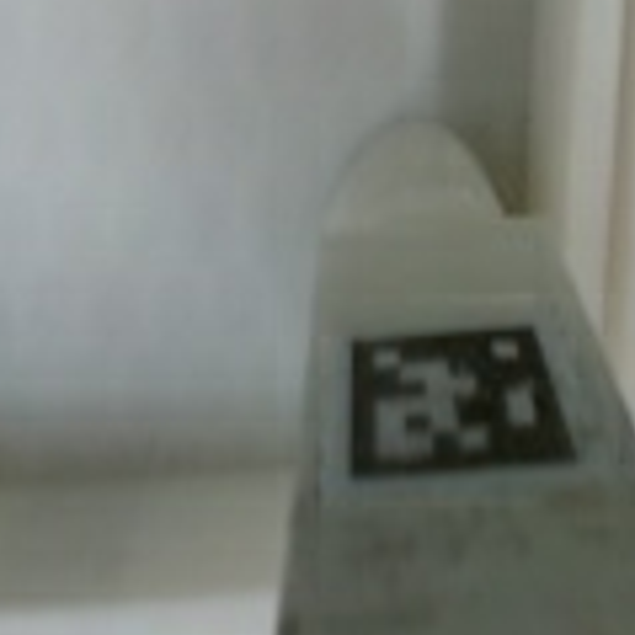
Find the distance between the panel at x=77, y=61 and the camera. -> 0.139 m
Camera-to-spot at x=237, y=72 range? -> 0.140 m
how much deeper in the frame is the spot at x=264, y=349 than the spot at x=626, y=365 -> 0.026 m
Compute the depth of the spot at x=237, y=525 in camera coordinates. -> 0.147 m
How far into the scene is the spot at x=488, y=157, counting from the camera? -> 0.142 m
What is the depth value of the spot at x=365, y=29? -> 0.139 m
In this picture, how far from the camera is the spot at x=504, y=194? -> 0.144 m
